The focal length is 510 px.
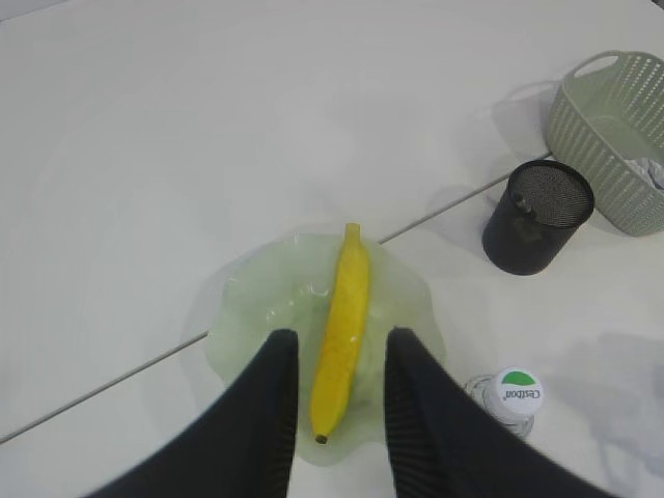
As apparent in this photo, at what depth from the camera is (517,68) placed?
2.436 feet

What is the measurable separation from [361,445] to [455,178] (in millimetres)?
336

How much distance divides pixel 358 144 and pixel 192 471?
61.9cm

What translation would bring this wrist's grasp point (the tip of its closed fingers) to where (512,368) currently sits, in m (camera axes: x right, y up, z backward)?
(0.116, -0.059, -0.219)

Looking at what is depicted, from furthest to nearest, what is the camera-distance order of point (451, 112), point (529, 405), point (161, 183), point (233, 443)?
point (451, 112), point (161, 183), point (529, 405), point (233, 443)

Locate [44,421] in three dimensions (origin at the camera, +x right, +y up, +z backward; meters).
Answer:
(-0.273, -0.180, -0.487)

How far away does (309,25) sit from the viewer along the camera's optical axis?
0.786 metres

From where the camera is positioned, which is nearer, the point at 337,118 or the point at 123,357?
the point at 123,357

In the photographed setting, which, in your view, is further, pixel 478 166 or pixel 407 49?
pixel 407 49

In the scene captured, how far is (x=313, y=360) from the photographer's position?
0.512 m

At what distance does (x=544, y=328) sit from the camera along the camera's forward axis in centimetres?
53.9

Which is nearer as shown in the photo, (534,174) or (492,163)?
(534,174)

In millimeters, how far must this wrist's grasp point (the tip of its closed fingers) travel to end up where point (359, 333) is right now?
389

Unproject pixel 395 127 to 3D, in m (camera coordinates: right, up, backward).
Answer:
(0.084, 0.139, -0.682)

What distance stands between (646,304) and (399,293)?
273 millimetres

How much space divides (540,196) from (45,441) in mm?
548

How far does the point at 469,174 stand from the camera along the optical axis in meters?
0.644

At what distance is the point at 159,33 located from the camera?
0.770 metres

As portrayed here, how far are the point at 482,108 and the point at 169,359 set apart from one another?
1.671ft

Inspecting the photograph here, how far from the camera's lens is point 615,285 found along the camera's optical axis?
0.566 m

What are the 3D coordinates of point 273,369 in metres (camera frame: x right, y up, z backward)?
(-0.011, -0.026, -0.096)

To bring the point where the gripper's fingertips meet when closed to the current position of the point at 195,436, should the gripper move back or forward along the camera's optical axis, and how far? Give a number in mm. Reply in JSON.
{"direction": "back", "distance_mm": 45}

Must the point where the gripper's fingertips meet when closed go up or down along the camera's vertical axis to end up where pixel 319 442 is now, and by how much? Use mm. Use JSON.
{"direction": "down", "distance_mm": 150}

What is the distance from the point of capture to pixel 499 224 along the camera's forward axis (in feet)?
1.761

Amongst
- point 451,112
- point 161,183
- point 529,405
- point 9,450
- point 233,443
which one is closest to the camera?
point 233,443

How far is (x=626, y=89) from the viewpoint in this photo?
661 millimetres

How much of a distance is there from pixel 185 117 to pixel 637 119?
59.5 centimetres
